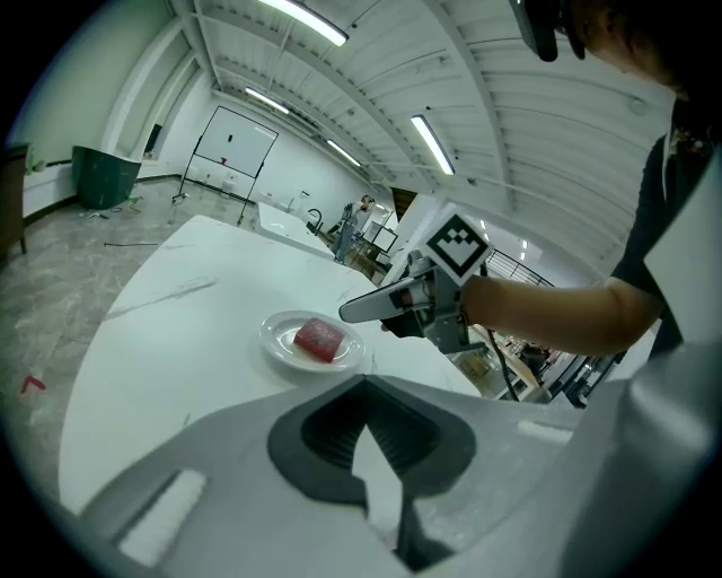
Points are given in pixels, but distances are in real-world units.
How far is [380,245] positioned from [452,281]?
11.869 ft

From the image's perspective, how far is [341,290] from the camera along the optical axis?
0.53 m

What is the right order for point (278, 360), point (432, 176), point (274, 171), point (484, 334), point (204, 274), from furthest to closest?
point (274, 171) > point (432, 176) > point (484, 334) > point (204, 274) > point (278, 360)

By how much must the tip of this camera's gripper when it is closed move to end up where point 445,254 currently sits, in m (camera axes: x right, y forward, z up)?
(0.080, 0.057, 0.089)

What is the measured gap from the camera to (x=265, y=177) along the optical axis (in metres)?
4.04

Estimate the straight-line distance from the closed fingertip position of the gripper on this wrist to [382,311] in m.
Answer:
0.08

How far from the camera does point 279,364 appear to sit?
19.4 centimetres

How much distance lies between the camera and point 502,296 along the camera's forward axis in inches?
6.56

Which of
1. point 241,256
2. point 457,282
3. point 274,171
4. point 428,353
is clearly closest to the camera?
point 457,282

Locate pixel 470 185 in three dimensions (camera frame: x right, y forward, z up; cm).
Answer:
(224.3, 283.3, 212.1)

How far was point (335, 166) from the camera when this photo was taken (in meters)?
4.68

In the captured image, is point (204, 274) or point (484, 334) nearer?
point (204, 274)

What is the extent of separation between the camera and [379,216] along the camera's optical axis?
5.18 metres

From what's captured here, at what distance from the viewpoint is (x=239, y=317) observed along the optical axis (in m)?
0.21

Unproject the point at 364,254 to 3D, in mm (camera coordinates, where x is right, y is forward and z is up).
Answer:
(81, 4881, 987)

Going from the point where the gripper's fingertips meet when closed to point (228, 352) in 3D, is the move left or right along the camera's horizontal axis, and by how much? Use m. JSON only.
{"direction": "left", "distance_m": 0.165}

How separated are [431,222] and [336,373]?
425.8cm

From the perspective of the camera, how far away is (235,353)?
0.17 meters

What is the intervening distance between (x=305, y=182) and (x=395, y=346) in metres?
5.72

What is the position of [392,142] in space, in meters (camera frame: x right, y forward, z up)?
(0.664, 3.065, 3.245)

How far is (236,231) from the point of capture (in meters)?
0.45

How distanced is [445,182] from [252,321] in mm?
4572

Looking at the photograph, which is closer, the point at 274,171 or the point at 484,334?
the point at 484,334

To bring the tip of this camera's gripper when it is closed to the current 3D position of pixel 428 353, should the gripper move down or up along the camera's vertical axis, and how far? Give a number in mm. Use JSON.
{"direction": "down", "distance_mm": 139}

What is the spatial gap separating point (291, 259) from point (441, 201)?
419.0 centimetres

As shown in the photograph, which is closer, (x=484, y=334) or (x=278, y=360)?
(x=278, y=360)

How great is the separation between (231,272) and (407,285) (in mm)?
323
